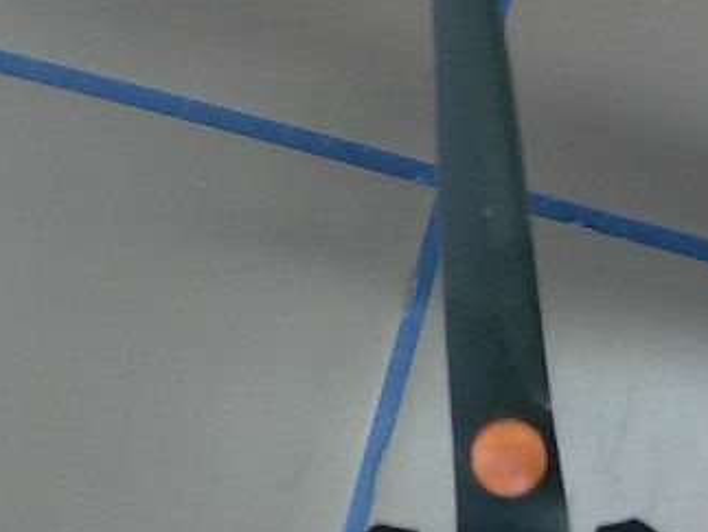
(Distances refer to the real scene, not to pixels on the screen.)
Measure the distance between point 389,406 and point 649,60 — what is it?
195mm

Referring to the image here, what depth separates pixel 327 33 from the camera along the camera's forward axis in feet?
1.460

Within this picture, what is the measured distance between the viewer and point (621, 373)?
0.460 metres

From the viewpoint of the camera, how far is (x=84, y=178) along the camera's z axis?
0.459m

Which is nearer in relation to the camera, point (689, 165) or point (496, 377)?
point (496, 377)

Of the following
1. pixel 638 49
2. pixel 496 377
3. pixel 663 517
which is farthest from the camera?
pixel 663 517

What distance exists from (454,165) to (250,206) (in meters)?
0.295

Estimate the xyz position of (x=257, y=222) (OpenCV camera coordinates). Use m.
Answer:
(-0.043, -0.020, 0.458)

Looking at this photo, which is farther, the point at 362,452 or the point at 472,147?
the point at 362,452

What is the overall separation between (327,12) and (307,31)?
12 millimetres

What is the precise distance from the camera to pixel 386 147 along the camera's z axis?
1.478 feet

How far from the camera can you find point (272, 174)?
0.455m

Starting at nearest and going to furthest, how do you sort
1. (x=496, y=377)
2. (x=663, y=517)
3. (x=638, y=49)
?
(x=496, y=377) → (x=638, y=49) → (x=663, y=517)

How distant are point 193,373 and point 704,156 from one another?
250mm

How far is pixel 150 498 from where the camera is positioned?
0.477 m

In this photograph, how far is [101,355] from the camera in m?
0.469

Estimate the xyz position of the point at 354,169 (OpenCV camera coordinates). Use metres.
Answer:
(0.000, -0.043, 0.453)

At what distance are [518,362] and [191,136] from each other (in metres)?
0.323

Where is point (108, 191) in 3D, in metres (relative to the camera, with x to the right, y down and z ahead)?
(-0.109, -0.034, 0.459)

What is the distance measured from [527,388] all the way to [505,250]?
2.3 cm

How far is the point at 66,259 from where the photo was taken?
18.25 inches

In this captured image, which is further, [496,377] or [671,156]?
[671,156]

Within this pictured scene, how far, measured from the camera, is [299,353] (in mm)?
465
